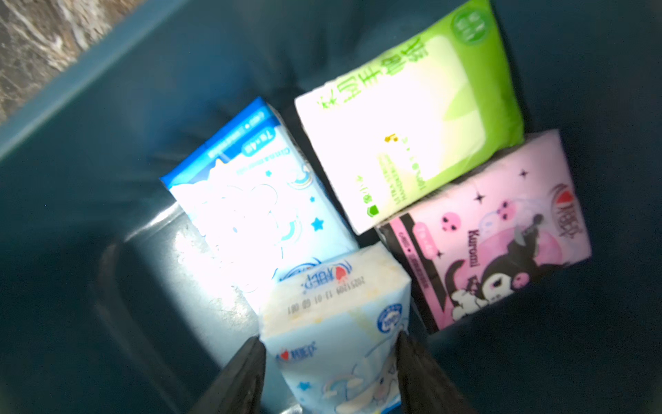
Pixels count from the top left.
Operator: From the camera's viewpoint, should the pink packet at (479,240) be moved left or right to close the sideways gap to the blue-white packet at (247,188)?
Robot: left
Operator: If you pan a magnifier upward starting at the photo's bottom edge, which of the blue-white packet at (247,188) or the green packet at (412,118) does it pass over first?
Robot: the blue-white packet
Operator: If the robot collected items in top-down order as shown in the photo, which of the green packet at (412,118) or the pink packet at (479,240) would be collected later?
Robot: the pink packet
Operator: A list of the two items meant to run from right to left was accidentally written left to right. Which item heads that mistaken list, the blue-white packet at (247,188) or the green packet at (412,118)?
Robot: the blue-white packet
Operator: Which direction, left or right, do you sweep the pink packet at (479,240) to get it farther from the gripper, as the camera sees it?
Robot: right
